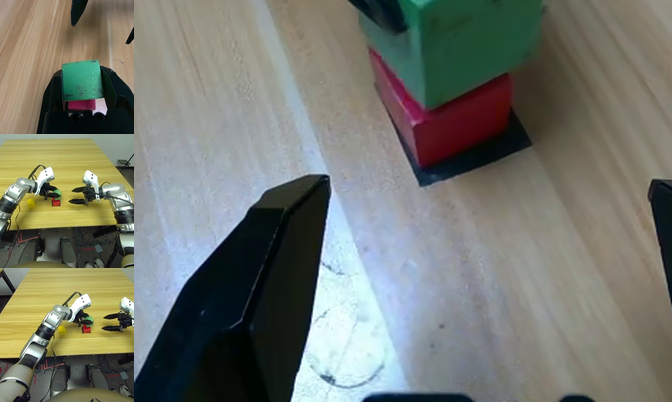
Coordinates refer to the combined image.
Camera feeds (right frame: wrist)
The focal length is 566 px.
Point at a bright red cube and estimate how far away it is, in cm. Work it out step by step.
Location: (454, 121)
Edges: (385, 105), (505, 129)
Size in the image = √((505 − 385)² + (129 − 105)²) = 122 px
Real size ≈ 4.9 cm
Depth = focal length × real size / size in the image = 566 × 4.9 / 122 = 22.7 cm
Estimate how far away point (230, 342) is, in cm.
7.9
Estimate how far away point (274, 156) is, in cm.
23.3
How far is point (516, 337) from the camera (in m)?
0.195
